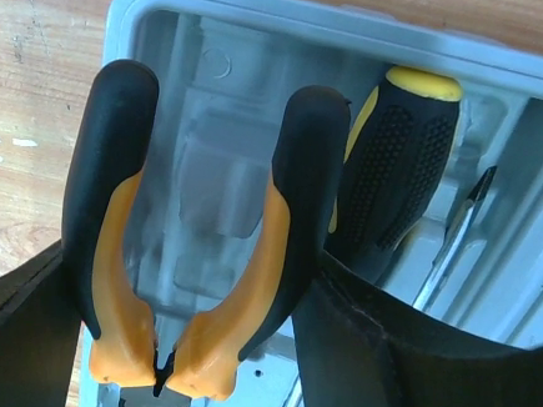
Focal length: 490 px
Operator: which way from the black-and-yellow screwdriver seen at (403, 130) are the jaws in the image, right or left?
Robot: left
Operator: Pick the black-and-yellow screwdriver seen at (403, 130) as your reference: is the orange-and-black-handled pliers seen at (222, 335) to the left or to the right in the frame?
Robot: left
Operator: Tell me whether the black-and-yellow screwdriver seen at (403, 130) needs to go down or up in the image to reach the orange-and-black-handled pliers seen at (222, 335).
Robot: down
